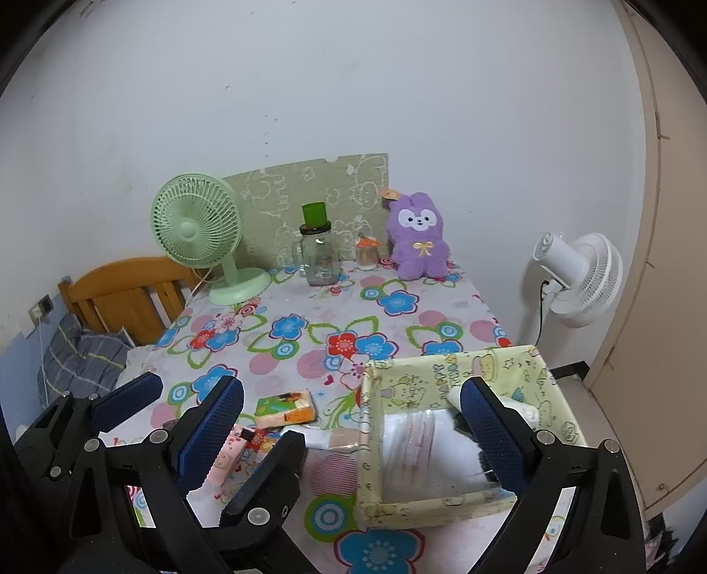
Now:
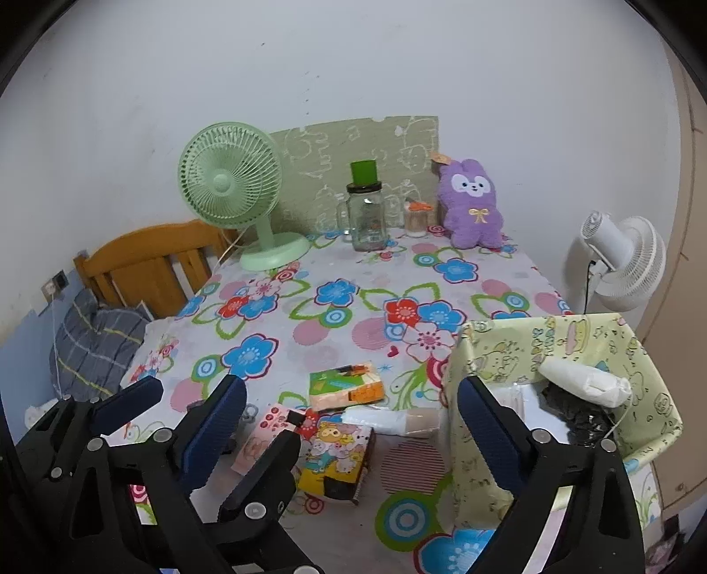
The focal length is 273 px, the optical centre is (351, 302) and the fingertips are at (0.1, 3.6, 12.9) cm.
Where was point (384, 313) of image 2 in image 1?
[326, 346]
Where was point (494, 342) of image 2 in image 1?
[398, 376]
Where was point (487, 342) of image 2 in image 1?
[391, 376]
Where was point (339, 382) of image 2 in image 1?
[277, 406]
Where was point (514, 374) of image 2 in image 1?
[424, 401]
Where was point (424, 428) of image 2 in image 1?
[345, 444]
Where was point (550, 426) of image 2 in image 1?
[462, 446]
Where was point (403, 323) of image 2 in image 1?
[341, 355]
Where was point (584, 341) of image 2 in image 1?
[494, 372]
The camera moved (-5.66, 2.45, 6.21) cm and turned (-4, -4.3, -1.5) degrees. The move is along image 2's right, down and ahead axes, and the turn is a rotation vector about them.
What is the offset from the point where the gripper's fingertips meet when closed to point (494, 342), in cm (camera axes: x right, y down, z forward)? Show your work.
Same point in image 1: (398, 376)
Lens distortion: too large to triangulate
Estimated depth ≈ 21.0 cm
Right of the camera ≈ 12.3 cm
Down from the camera ≈ 3.4 cm
From the fingertips = (right, down, depth) - fingertips = (12.3, 3.4, 21.0) - (0.1, 3.6, 12.9) = (12.2, -0.2, 8.1) cm
Between the fingers? no
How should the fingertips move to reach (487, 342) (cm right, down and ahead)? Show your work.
Same point in image 1: (391, 376)
Lens distortion: too large to triangulate
Estimated depth ≈ 21.0 cm
Right of the camera ≈ 11.6 cm
Down from the camera ≈ 3.4 cm
From the fingertips = (right, down, depth) - fingertips = (11.6, 3.4, 21.0) - (0.1, 3.6, 12.9) = (11.5, -0.2, 8.1) cm
Between the fingers? no
